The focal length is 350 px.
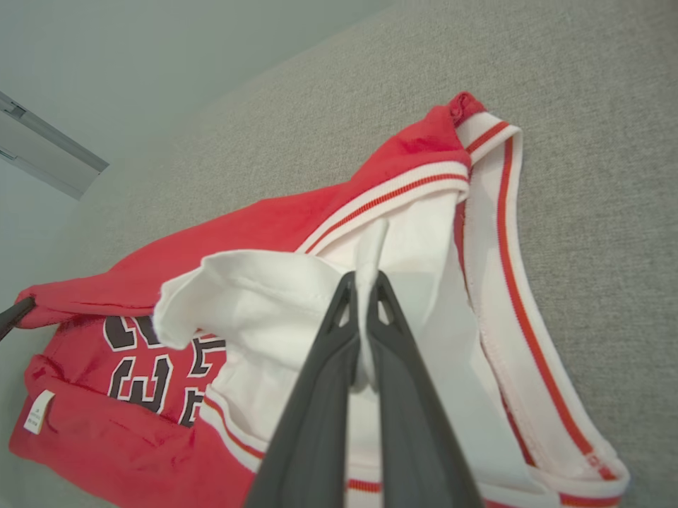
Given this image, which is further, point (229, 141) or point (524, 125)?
point (229, 141)

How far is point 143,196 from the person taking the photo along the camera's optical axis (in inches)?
15.47

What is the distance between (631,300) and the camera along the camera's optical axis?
0.112m

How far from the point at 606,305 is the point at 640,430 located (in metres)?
0.039

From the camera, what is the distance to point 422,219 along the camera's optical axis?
0.138 m

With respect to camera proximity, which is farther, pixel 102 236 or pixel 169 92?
pixel 169 92

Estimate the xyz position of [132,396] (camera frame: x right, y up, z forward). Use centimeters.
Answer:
(-13.7, -9.5, 23.3)

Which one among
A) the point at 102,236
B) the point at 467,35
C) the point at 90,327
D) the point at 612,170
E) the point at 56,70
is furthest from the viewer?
the point at 56,70

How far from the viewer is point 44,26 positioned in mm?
618

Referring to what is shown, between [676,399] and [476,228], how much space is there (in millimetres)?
87

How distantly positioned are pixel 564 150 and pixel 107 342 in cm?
32.9

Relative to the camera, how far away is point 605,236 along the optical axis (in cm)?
12.3

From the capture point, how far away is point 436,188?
13.4 centimetres

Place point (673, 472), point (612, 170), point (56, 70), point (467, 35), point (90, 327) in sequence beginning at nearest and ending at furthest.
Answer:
point (673, 472), point (612, 170), point (467, 35), point (90, 327), point (56, 70)

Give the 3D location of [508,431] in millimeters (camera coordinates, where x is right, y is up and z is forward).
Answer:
(56, -58, 111)

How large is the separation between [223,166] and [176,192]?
68 mm

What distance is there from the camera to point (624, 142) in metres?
0.132

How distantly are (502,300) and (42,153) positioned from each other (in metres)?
1.107

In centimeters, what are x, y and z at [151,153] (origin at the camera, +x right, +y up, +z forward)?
(-24.0, 12.9, 44.7)

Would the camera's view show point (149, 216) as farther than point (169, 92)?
No

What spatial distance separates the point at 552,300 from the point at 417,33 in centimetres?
21.3

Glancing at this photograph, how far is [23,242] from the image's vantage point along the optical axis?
79.3 centimetres

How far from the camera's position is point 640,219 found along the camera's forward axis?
11.9 cm
